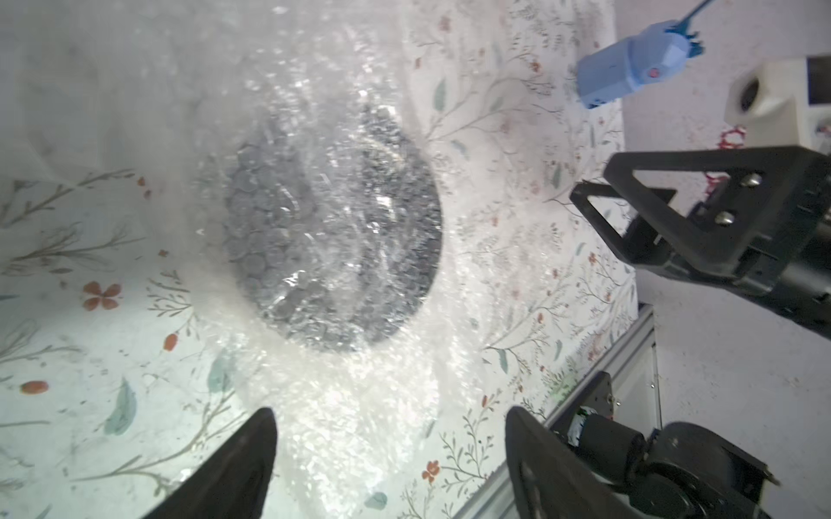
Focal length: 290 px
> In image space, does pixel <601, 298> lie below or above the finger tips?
In the picture, pixel <601, 298> is above the finger tips.
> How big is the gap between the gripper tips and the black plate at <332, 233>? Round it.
5 in away.
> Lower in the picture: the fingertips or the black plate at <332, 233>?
The fingertips are lower in the picture.
